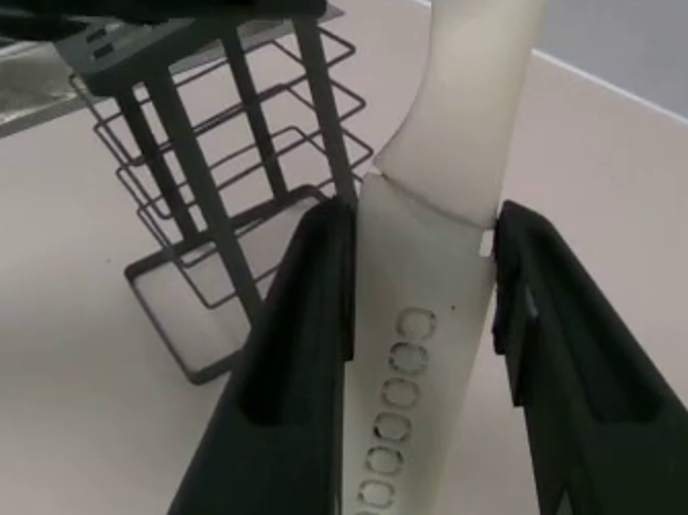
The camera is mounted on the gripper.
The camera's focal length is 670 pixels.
[INFO] pixel (x=142, y=442) depth estimate: 0.360 m.
[INFO] range to pixel (x=214, y=263): 0.440 m.
[INFO] farther from lens, pixel (x=489, y=415) or pixel (x=179, y=280): Pixel (x=179, y=280).
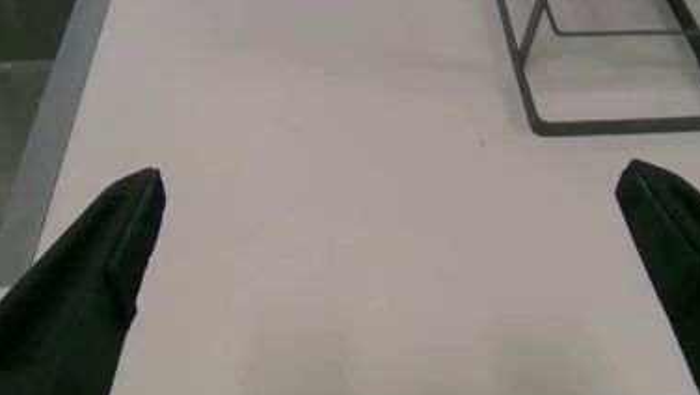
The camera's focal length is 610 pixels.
[INFO] pixel (x=462, y=30) depth estimate: 0.392 m.
[INFO] range to pixel (x=229, y=198): 0.319 m.
[INFO] farther from lens, pixel (x=656, y=254) or pixel (x=460, y=60): Pixel (x=460, y=60).
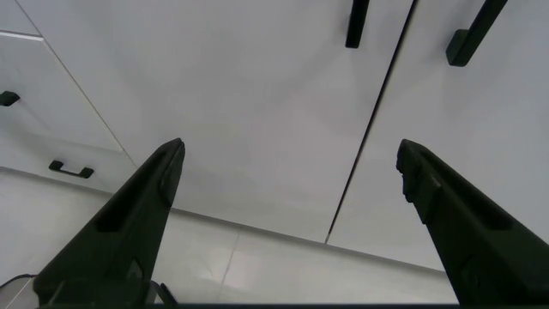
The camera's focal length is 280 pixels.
[INFO] pixel (x=509, y=14) depth estimate: 0.190 m.
[INFO] range to pixel (x=47, y=109): 0.466 m.
[INFO] farther from lens, pixel (x=441, y=126) or pixel (x=71, y=141): Pixel (x=71, y=141).
